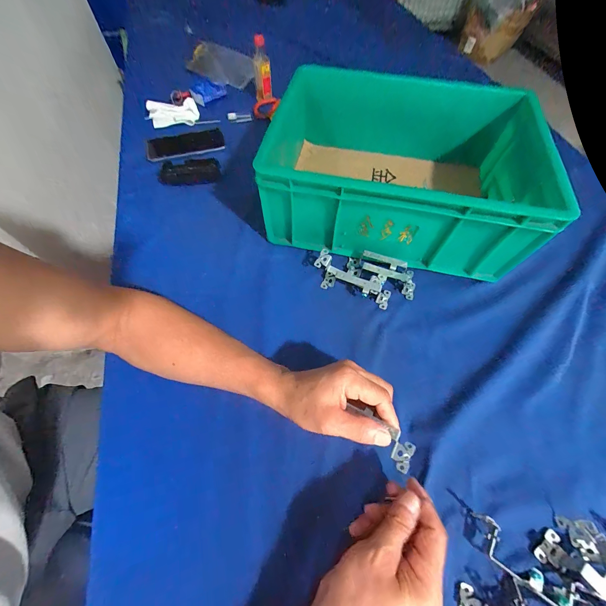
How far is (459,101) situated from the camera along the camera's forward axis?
50.9cm

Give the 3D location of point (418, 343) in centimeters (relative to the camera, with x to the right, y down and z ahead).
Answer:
(16.3, 5.8, 38.8)

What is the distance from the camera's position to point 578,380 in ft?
1.195

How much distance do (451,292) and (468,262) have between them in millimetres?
51

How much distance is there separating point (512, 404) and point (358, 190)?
0.331 m

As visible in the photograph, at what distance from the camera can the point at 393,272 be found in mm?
421

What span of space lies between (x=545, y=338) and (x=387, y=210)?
0.289m

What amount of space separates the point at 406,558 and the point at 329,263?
347 millimetres

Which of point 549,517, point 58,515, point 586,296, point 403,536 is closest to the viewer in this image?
point 403,536

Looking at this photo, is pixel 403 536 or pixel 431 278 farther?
pixel 431 278

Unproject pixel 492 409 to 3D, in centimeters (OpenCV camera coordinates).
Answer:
(23.5, 13.2, 34.1)

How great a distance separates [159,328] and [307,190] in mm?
250

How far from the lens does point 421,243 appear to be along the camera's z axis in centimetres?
41.2

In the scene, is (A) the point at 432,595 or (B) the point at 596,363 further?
(B) the point at 596,363

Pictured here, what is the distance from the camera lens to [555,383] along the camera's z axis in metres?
0.357

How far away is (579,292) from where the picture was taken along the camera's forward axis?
42.4 cm

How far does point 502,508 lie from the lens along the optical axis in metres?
0.298

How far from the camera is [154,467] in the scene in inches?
17.48

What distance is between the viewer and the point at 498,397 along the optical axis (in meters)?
0.348

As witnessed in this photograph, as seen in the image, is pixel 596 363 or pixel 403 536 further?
pixel 596 363

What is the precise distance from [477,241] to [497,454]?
27.1cm

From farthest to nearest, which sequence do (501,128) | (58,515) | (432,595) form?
(501,128) > (58,515) > (432,595)

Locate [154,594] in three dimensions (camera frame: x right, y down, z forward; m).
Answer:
(-0.201, 0.396, 0.372)
